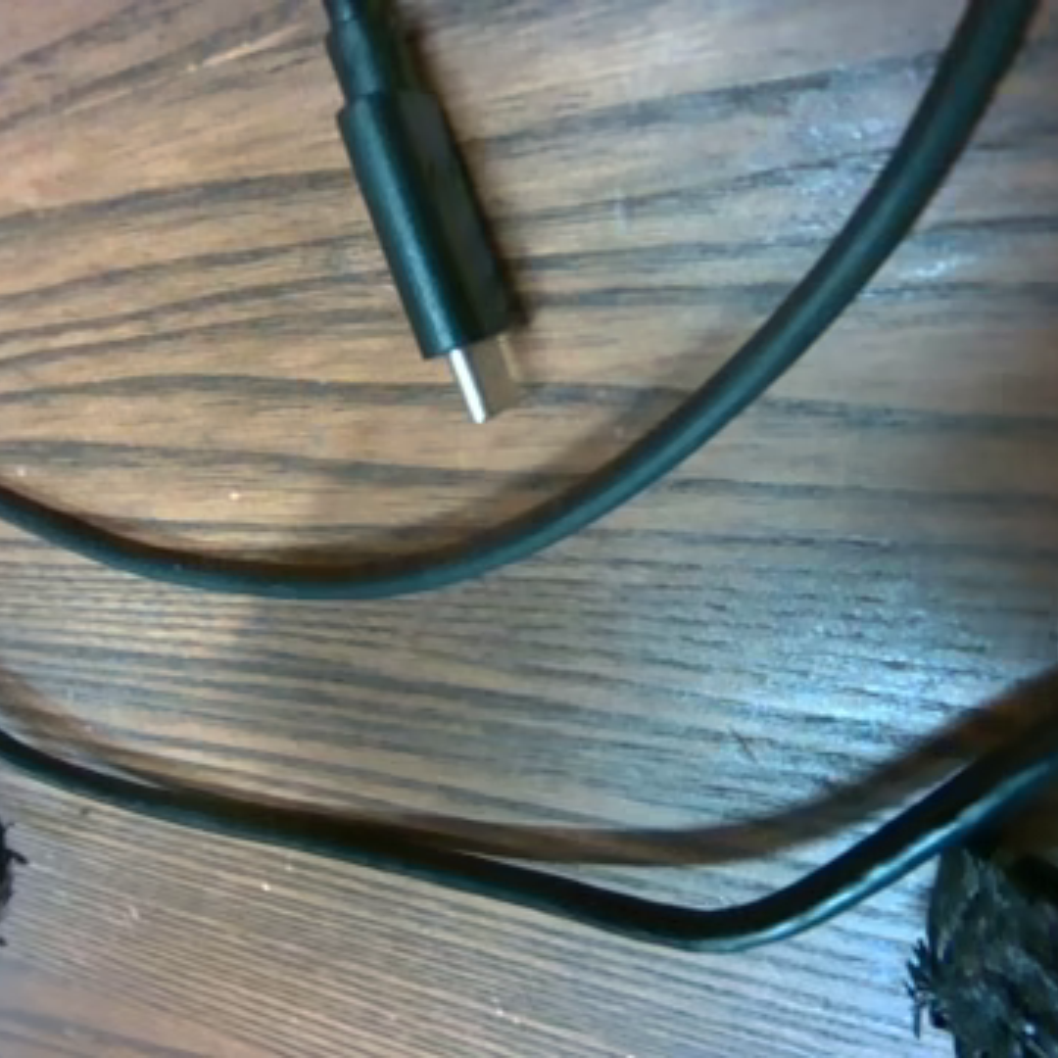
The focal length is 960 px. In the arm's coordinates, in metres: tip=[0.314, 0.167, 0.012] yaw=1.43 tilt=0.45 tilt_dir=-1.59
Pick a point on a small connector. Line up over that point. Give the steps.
Small connector: at (404, 151)
Going straight down, the gripper lands at: (561, 734)
Offset right in the picture ≈ -0.015 m
Offset up in the picture ≈ 0.065 m
Picture right, in the arm's axes = (cos(yaw), sin(yaw)) = (cos(1.43), sin(1.43)) = (0.140, 0.990)
Picture up, in the arm's axes = (-sin(yaw), cos(yaw)) = (-0.990, 0.140)
Move = offset right × picture right + offset up × picture up = -0.015 × (0.140, 0.990) + 0.065 × (-0.990, 0.140) = (-0.066, -0.006) m
New position = tip + move = (0.314, 0.167) + (-0.066, -0.006) = (0.248, 0.161) m
Length of the move = √((-0.066)² + (-0.006)²) = 0.066 m
Lined up already (within 0.02 m)? 0.066 ≥ 0.02, so no
